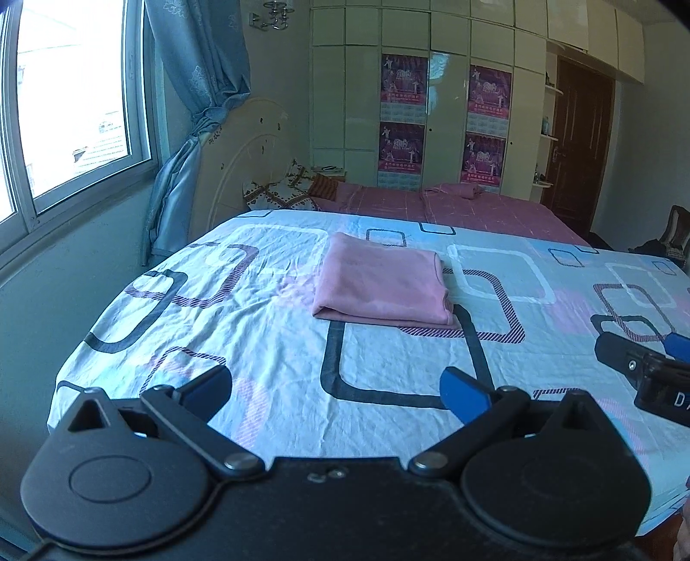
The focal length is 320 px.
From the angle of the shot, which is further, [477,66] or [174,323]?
[477,66]

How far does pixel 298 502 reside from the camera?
0.05 meters

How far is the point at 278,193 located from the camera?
1511 millimetres

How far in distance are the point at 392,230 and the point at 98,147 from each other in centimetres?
101.2

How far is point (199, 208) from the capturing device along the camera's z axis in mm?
1102

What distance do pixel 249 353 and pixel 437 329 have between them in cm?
27.3

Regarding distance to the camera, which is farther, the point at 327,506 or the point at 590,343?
the point at 590,343

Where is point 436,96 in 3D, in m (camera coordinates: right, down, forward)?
(0.829, -1.636, 2.224)

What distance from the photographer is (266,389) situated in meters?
0.37

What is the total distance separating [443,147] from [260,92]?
1.65m

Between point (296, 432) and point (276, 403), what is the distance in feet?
0.16

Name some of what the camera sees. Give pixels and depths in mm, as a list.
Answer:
- pink garment [381,279]: 517 mm
- patterned bedsheet [268,353]: 427 mm
- wardrobe [432,86]: 2183 mm
- pink cover [453,208]: 1785 mm
- blue curtain [194,130]: 1032 mm
- brown door [577,138]: 2453 mm

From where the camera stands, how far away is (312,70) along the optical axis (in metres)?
2.25

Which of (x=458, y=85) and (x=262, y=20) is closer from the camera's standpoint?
(x=262, y=20)

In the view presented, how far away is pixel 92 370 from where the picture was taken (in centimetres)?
36.6

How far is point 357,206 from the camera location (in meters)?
1.88

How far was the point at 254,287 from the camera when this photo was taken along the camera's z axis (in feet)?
1.90

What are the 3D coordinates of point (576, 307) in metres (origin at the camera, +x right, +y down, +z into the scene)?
(0.495, 0.030, 0.530)
